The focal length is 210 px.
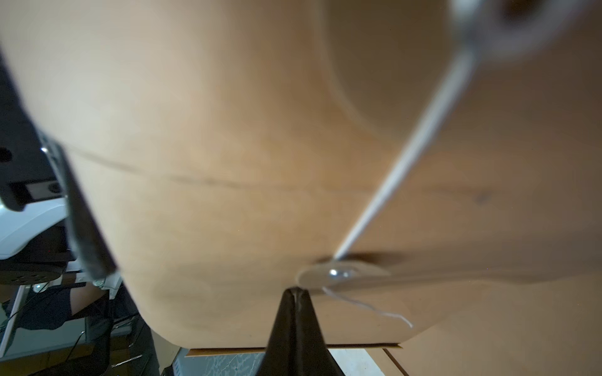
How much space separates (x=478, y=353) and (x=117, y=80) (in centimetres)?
39.9

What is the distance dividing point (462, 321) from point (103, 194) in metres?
0.382

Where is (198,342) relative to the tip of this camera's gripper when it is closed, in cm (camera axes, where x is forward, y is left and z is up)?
(4.5, 6.4, -5.0)

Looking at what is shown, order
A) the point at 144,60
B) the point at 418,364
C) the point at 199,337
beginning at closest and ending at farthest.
1. the point at 144,60
2. the point at 199,337
3. the point at 418,364

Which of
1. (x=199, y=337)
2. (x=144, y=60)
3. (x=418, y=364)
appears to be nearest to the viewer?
(x=144, y=60)

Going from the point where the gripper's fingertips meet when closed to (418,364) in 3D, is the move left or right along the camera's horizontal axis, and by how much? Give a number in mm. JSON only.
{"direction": "right", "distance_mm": 171}

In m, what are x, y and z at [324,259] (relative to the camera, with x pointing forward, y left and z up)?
(0.086, -0.013, -0.030)

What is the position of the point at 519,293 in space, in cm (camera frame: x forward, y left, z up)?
(24.5, -26.3, -12.3)

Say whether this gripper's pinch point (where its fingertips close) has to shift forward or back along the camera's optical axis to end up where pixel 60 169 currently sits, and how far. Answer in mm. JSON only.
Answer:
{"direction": "back", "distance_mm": 44}

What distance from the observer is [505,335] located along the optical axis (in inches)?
9.65

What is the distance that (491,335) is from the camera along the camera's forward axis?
0.252 meters

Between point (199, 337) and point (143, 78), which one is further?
point (199, 337)

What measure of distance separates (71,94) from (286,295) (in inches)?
3.36

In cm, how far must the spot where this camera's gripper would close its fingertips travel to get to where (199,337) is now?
8.4

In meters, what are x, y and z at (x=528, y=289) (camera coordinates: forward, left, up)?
(0.241, -0.270, -0.116)

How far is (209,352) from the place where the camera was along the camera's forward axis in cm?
15.4

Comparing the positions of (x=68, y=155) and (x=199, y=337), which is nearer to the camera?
(x=68, y=155)

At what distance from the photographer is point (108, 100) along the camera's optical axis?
0.141ft

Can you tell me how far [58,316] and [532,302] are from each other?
1.840 meters

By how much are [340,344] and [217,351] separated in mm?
99

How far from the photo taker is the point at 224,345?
0.489 feet

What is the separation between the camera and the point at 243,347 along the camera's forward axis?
0.515 ft

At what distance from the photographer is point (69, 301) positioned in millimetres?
1142

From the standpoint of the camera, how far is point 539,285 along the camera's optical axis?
0.237 meters

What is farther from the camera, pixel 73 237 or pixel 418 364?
pixel 418 364

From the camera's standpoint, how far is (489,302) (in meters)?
0.259
